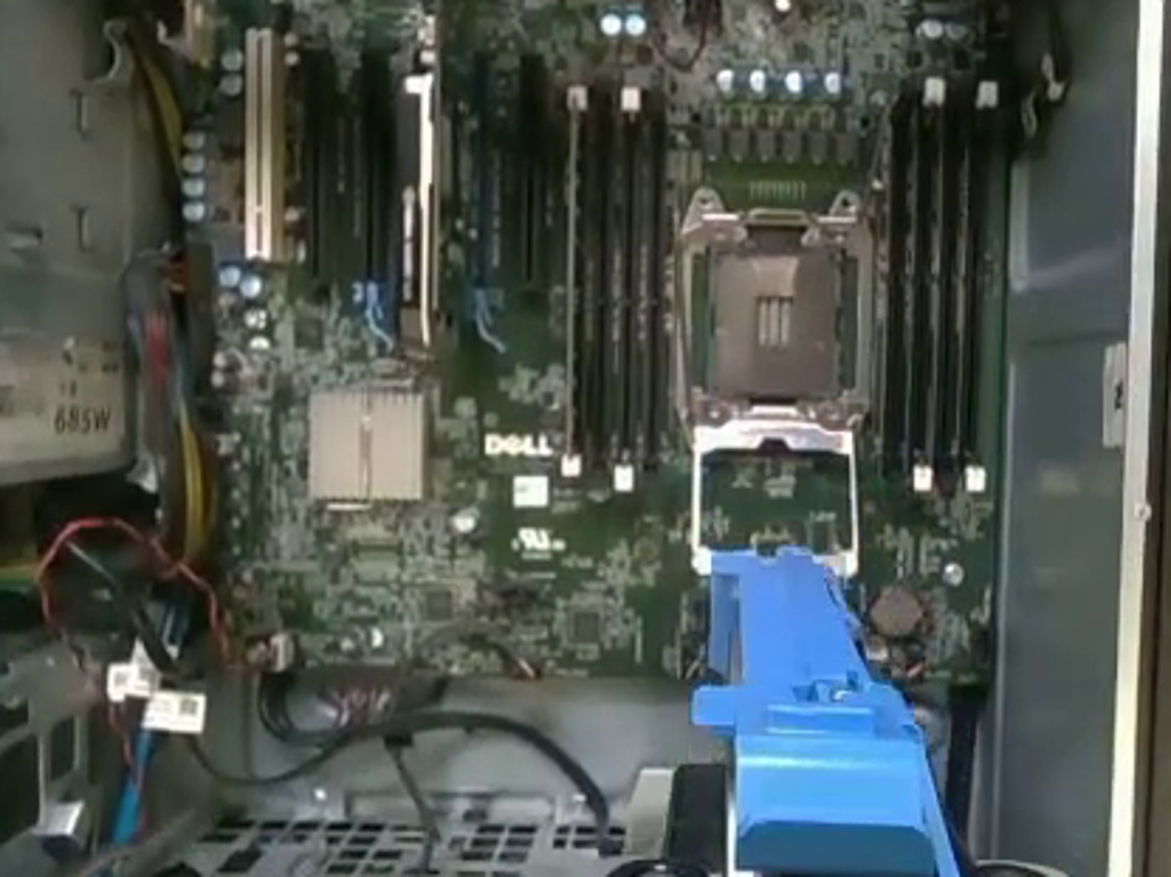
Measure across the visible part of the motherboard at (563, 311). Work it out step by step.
Real size ≈ 30.9 cm
Edges: (213, 311), (1003, 311)
Size in pixels = 1003 - 213 = 790 px
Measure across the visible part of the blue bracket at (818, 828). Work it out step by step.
Real size ≈ 2.1 cm
Edges: (736, 841), (939, 809)
Size in pixels = sqrt((939 - 736)^2 + (841 - 809)^2) = 206 px
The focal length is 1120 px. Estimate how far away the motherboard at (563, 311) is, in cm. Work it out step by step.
Depth = focal length * real size / size in pixels = 1120 * 30.9 / 790 = 43.8 cm
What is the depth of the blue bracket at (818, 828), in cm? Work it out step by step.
Depth = focal length * real size / size in pixels = 1120 * 2.1 / 206 = 11.4 cm
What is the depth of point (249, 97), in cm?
41.9
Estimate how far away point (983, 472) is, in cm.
43.8
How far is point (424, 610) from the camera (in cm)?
44.4
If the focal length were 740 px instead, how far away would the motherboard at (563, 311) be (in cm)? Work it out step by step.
Depth = focal length * real size / size in pixels = 740 * 30.9 / 790 = 28.9 cm
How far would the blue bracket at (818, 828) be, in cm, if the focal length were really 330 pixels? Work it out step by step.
Depth = focal length * real size / size in pixels = 330 * 2.1 / 206 = 3.4 cm
